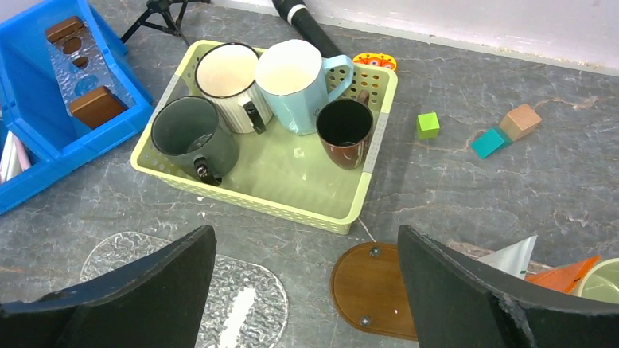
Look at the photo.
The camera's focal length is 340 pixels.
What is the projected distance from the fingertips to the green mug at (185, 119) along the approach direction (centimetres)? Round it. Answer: The green mug at (185, 119) is 29 centimetres ahead.
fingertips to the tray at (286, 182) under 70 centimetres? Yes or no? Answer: yes
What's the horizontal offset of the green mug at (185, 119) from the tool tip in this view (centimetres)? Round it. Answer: About 17 centimetres left.
